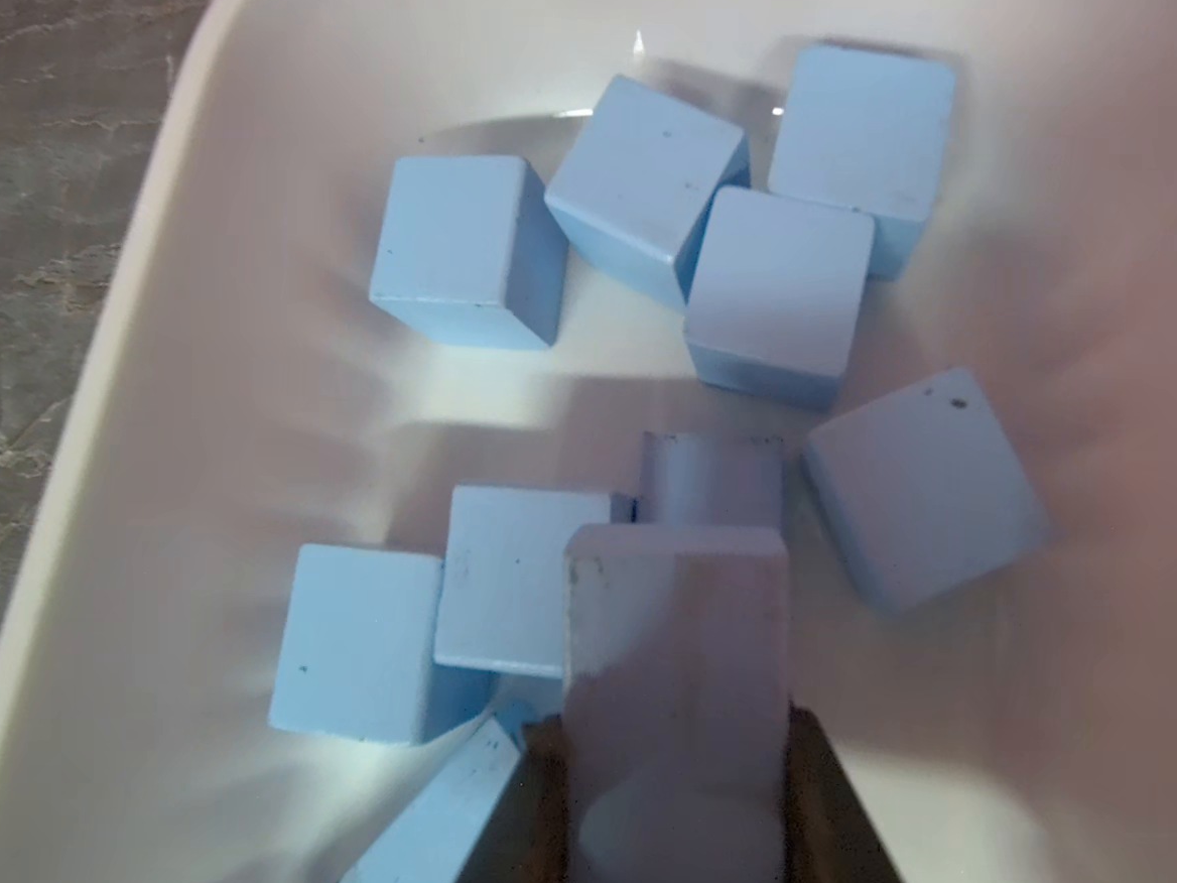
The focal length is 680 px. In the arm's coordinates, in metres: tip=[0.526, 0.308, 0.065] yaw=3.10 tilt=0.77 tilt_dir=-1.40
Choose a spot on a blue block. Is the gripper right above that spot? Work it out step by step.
Blue block: at (675, 620)
Where the gripper would land: (665, 763)
Gap right in the picture ≈ 0.005 m
Gap up in the picture ≈ 0.019 m
Picture right, in the arm's axes = (cos(yaw), sin(yaw)) = (cos(3.10), sin(3.10)) = (-0.999, 0.042)
Picture up, in the arm's axes = (-sin(yaw), cos(yaw)) = (-0.042, -0.999)
Move = gap right * picture right + gap up * picture up = 0.005 * (-0.999, 0.042) + 0.019 * (-0.042, -0.999) = (-0.006, -0.019) m
Goal = tip + move = (0.526, 0.308) + (-0.006, -0.019) = (0.520, 0.289) m
Distance to move = sqrt((-0.006)^2 + (-0.019)^2) = 0.01992 m
Lined up (within 0.02 m)? 0.01992 < 0.02, so yes
